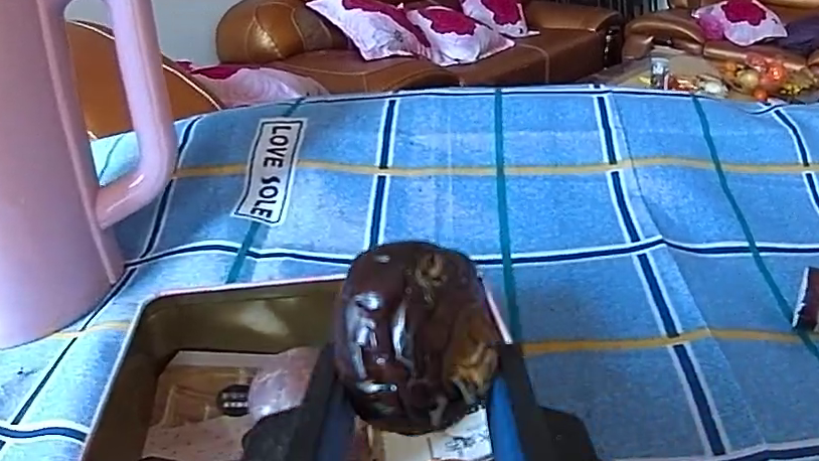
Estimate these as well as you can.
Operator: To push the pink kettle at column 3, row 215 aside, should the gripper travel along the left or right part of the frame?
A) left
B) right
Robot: A
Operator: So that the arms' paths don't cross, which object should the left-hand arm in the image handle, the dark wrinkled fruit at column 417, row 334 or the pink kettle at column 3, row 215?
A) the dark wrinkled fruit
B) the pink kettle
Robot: B
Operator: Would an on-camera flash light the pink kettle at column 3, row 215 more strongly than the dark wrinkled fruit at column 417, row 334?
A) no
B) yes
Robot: A
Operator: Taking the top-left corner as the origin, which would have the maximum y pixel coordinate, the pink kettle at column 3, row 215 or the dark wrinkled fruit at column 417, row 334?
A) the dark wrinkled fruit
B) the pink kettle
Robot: A
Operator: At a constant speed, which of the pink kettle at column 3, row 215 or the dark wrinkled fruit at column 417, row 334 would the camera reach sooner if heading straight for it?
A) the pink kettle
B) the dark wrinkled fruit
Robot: B
